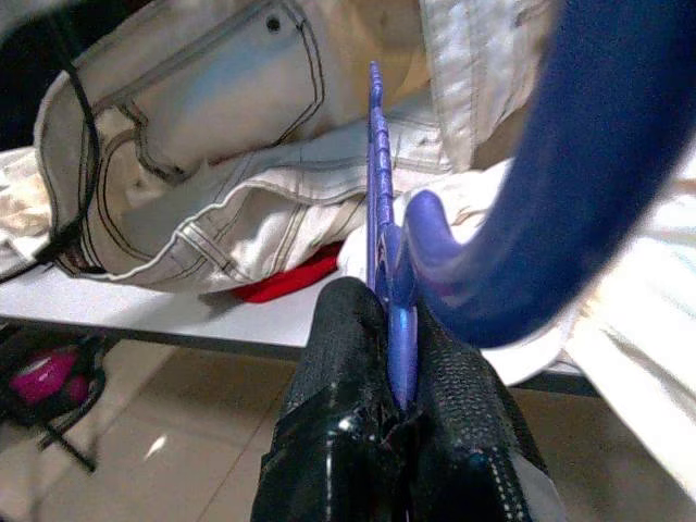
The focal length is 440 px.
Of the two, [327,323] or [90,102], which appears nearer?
[327,323]

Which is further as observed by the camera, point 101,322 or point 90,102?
point 101,322

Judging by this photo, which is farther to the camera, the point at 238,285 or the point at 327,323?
the point at 238,285

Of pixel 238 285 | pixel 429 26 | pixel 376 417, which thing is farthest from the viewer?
pixel 238 285

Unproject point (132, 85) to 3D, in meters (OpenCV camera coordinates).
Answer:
(-0.138, -0.111, 0.284)

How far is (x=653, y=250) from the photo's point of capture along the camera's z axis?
206mm

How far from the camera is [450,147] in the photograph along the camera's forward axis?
289 mm

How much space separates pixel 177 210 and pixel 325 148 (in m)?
0.12

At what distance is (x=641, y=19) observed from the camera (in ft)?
0.15

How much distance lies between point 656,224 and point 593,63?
0.685 feet

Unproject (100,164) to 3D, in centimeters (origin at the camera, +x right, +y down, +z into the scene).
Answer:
(-17.2, -6.5, 30.9)

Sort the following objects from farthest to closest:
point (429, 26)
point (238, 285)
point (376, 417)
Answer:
1. point (238, 285)
2. point (429, 26)
3. point (376, 417)

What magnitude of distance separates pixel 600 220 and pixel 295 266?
0.994 ft

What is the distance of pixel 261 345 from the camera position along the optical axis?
0.30m

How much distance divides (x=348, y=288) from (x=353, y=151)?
0.25 metres

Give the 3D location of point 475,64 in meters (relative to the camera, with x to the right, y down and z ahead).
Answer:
(0.079, -0.116, 0.264)

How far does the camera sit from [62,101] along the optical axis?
268mm

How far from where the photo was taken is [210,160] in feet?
1.10

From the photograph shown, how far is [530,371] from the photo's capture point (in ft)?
0.67

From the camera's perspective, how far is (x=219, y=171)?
1.074 ft

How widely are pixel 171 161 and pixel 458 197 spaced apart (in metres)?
0.21

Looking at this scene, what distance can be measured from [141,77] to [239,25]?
0.07 m

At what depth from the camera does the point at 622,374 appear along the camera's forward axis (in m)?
0.18
